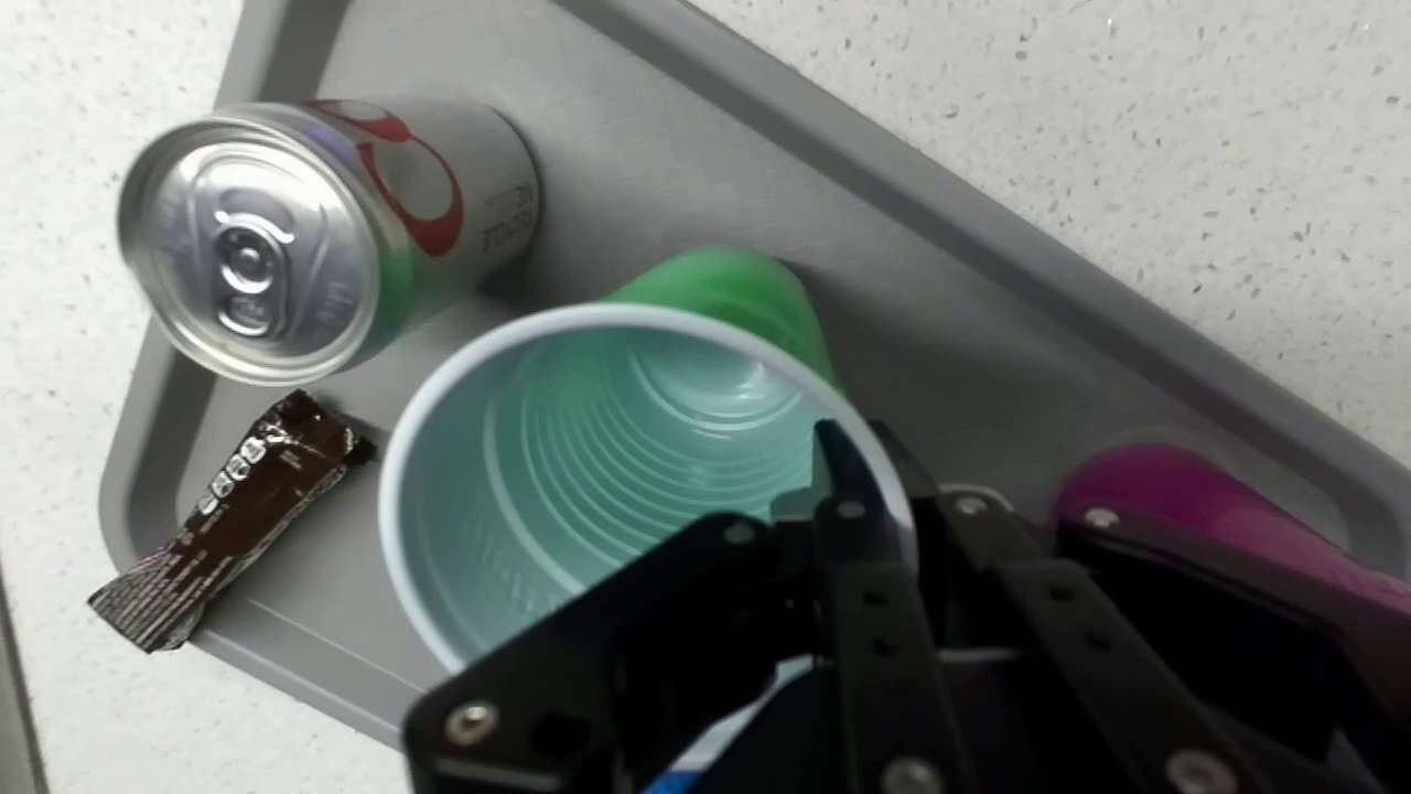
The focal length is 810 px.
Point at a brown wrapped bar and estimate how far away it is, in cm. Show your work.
Location: (233, 518)
Edges: (119, 632), (338, 415)
Apparent size = √((338 - 119)² + (632 - 415)²) = 308 px
Actual size ≈ 11.6 cm
Distance = focal length · actual size / apparent size = 810 · 11.6 / 308 = 30.5 cm
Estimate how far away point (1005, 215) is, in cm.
23.8
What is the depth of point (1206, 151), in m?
0.233
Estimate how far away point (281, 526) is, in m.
0.293
